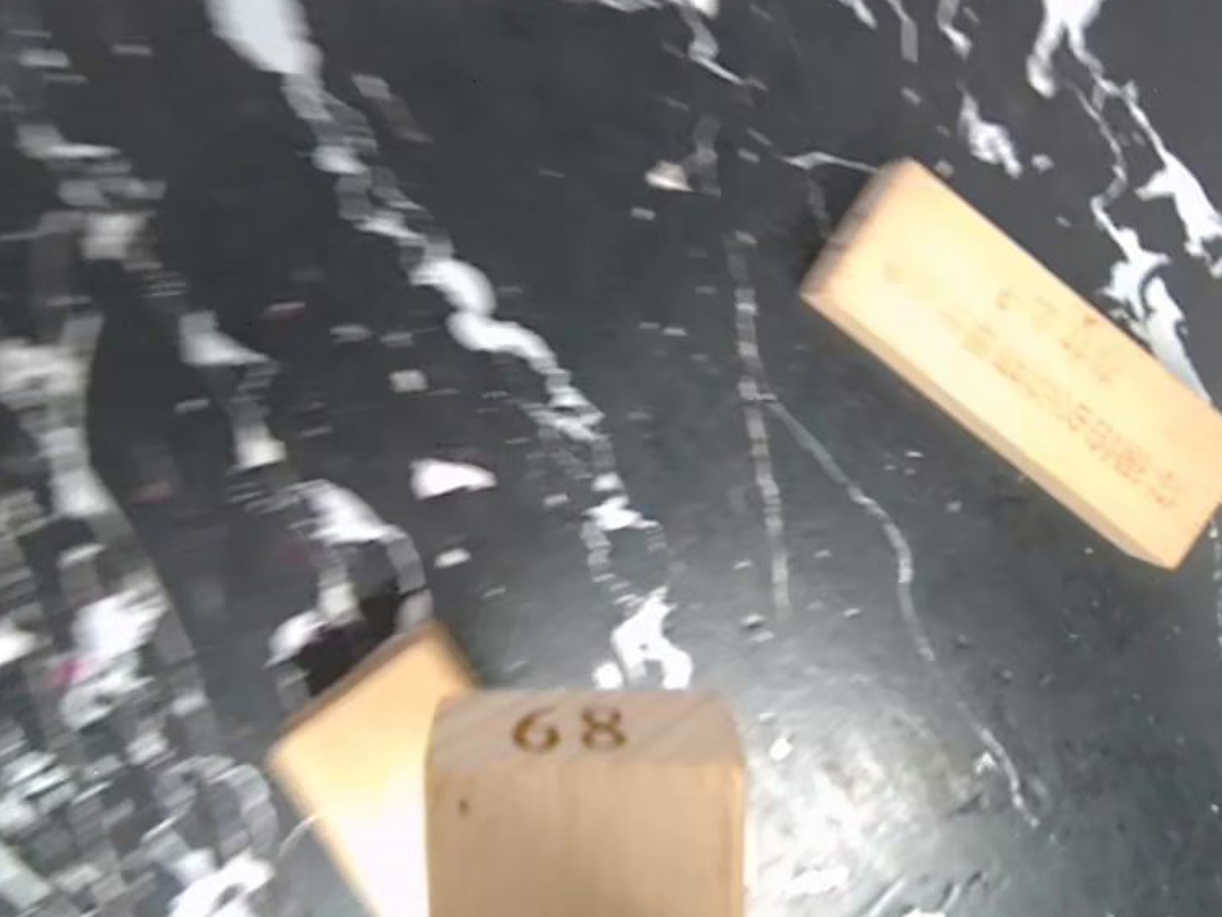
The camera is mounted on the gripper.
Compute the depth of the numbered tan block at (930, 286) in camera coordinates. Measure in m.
I'd say 0.176 metres.
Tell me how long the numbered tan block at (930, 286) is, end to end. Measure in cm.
around 7.8 centimetres
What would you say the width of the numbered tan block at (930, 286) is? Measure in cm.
2.7 centimetres wide.
